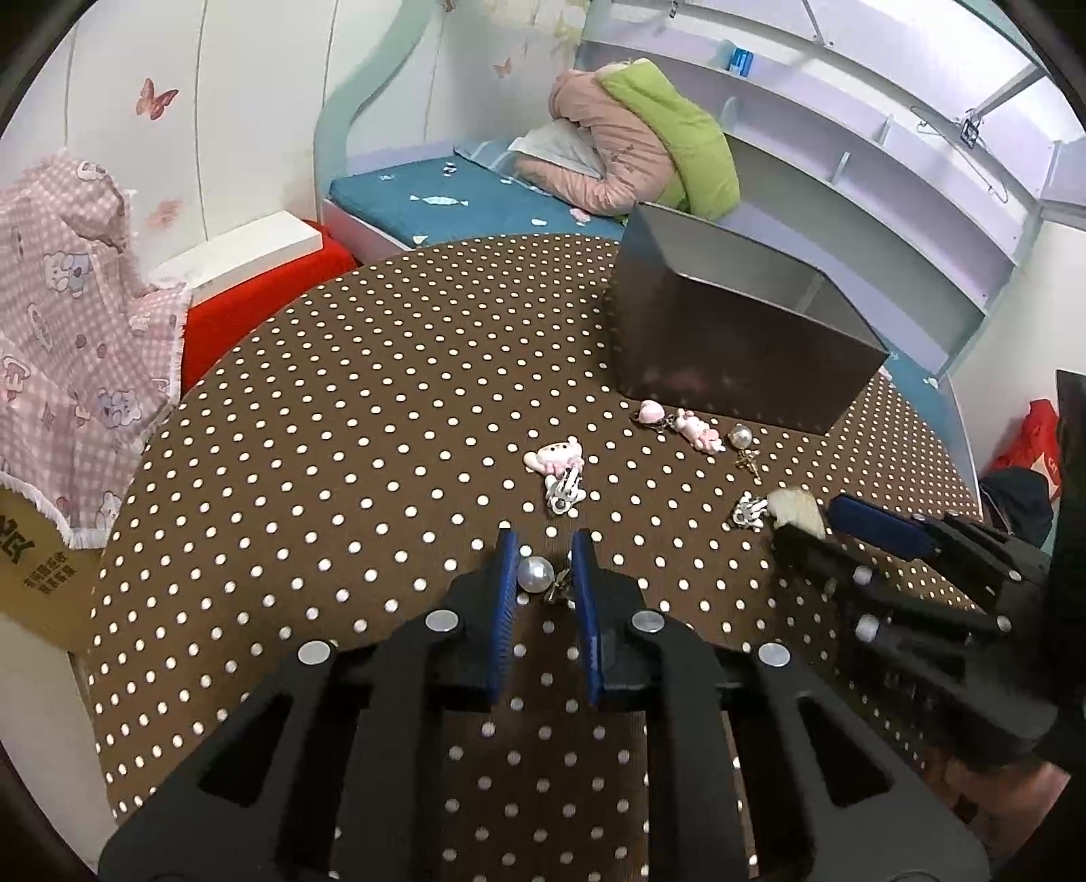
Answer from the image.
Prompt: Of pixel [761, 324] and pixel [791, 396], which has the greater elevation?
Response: Pixel [761, 324]

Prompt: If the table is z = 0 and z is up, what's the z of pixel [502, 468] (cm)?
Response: 0 cm

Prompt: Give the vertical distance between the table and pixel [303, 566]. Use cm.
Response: 0 cm

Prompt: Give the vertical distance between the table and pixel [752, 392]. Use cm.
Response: 2 cm

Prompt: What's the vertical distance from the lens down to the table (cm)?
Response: 13 cm

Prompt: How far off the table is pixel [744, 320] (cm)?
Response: 6 cm

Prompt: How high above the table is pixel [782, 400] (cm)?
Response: 2 cm

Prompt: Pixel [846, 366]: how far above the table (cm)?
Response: 5 cm

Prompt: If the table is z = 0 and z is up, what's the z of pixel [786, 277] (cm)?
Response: 5 cm

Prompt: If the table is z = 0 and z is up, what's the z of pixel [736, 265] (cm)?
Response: 5 cm

